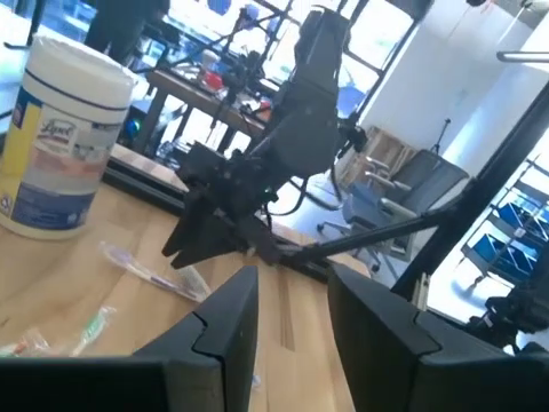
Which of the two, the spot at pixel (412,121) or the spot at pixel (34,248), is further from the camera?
the spot at pixel (412,121)
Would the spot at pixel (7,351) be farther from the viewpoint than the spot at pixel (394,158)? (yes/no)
no
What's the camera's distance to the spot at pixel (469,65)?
168.7 inches
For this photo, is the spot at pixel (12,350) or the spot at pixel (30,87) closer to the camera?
the spot at pixel (12,350)
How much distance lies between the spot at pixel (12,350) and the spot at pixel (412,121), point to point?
188.6 inches
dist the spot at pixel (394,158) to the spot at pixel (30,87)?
184.8 inches
